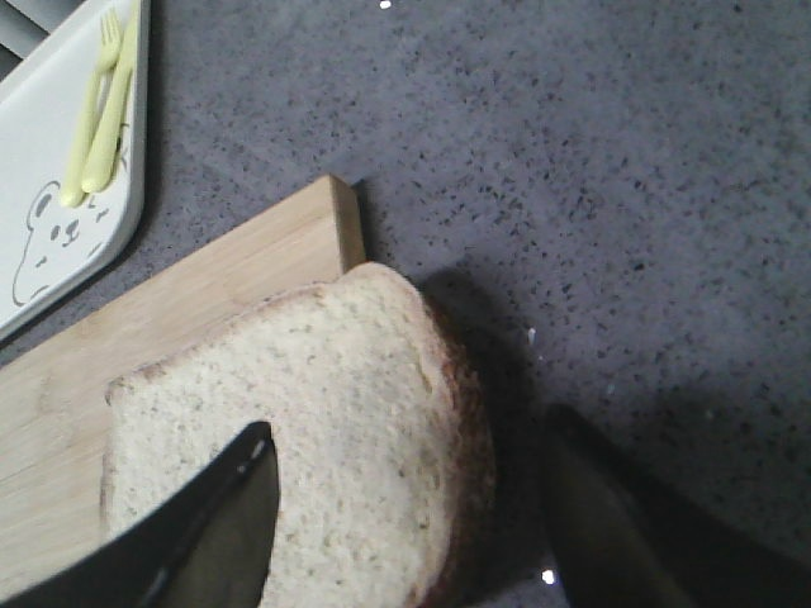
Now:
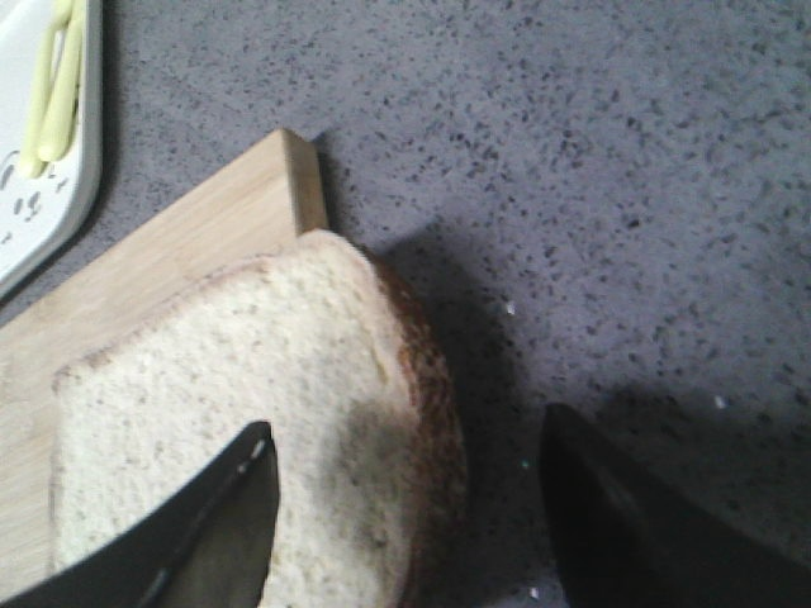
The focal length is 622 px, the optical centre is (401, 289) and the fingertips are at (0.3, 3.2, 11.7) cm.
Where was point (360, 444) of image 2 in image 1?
[406, 442]
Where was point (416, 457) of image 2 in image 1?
[457, 453]
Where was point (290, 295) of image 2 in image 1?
[344, 317]
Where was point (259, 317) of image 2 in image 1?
[313, 335]
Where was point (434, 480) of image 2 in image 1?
[471, 472]
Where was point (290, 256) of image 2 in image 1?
[345, 284]
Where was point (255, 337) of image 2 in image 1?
[310, 352]
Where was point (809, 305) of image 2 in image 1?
[782, 336]
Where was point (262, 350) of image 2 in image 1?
[317, 363]
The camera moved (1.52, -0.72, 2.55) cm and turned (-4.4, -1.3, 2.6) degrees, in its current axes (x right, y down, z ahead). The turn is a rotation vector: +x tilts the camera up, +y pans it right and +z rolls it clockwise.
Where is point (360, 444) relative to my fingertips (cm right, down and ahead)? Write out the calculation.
Same point in image 1: (406, 442)
Lens distortion: small
Corrected for the turn = (406, 442) rotated by (4.4, 1.3, -2.6) degrees = (426, 392)
Disparity in x = 426 - 360 = 66 px
Pixels from centre = 426 - 401 = 25 px
Depth = (focal length * move right - pixels from centre * move ahead) / disparity = (622 * 1.52 - 25 * 2.55) / 66 = (945.44 - 63.75) / 66 = 881.69 / 66 = 13.4 cm
Right of the camera = (x - centre x) * depth / focal length = (360 - 401) * 13.4 / 622 = -0.9 cm
Down from the camera = (y - centre y) * depth / focal length = (444 - 289) * 13.4 / 622 = 3.3 cm
From the fingertips = (right, down, depth) - fingertips = (-0.9, 3.3, 13.4) - (0.3, 3.2, 11.7) = (-1.2, 0.1, 1.7) cm
Would the fingertips close on that exact spot? maybe
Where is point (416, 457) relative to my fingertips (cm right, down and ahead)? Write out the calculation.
Same point in image 1: (457, 453)
Lens distortion: small
Corrected for the turn = (457, 453) rotated by (4.4, 1.3, -2.6) degrees = (476, 400)
Disparity in x = 476 - 416 = 60 px
Pixels from centre = 476 - 401 = 75 px
Depth = (focal length * move right - pixels from centre * move ahead) / disparity = (622 * 1.52 - 75 * 2.55) / 60 = (945.44 - 191.25) / 60 = 754.19 / 60 = 12.6 cm
Right of the camera = (x - centre x) * depth / focal length = (416 - 401) * 12.6 / 622 = 0.3 cm
Down from the camera = (y - centre y) * depth / focal length = (457 - 289) * 12.6 / 622 = 3.4 cm
From the fingertips = (right, down, depth) - fingertips = (0.3, 3.4, 12.6) - (0.3, 3.2, 11.7) = (0.0, 0.2, 0.9) cm
Would the fingertips close on that exact spot? maybe
